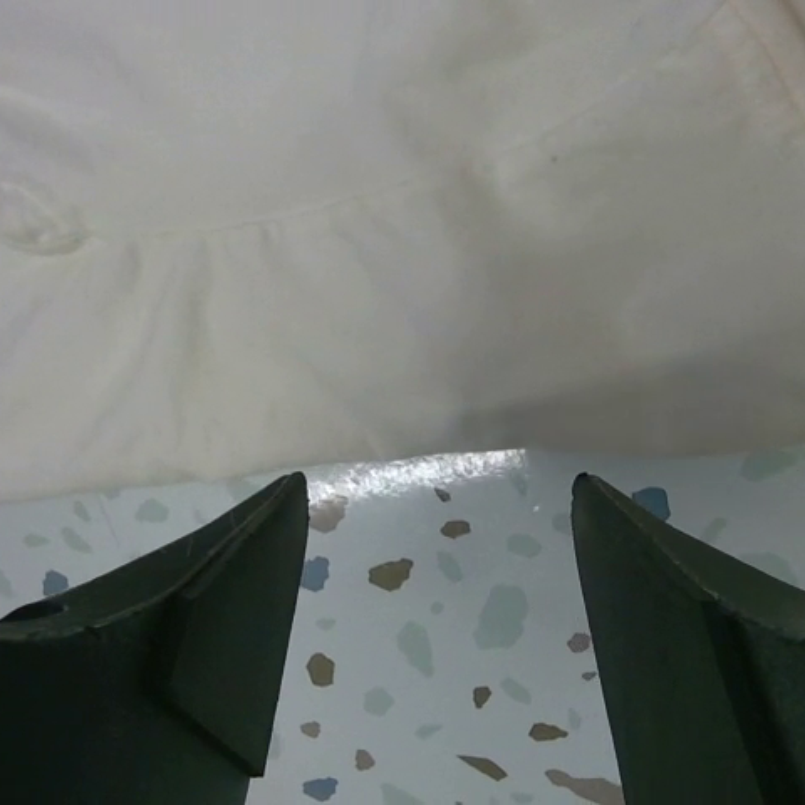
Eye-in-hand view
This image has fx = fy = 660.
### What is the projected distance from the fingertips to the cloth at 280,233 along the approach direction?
9.0 centimetres

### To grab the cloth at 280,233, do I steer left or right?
left

